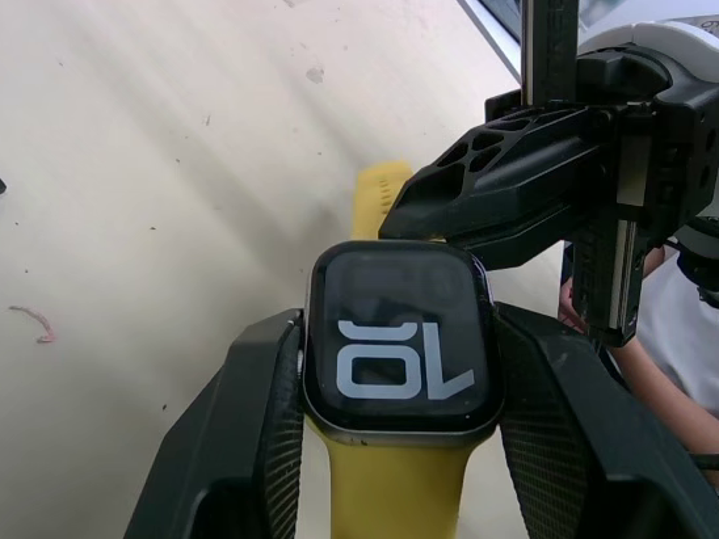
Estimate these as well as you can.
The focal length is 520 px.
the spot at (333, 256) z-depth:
99 millimetres
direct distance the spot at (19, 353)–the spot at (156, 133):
90 millimetres
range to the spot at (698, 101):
124 millimetres
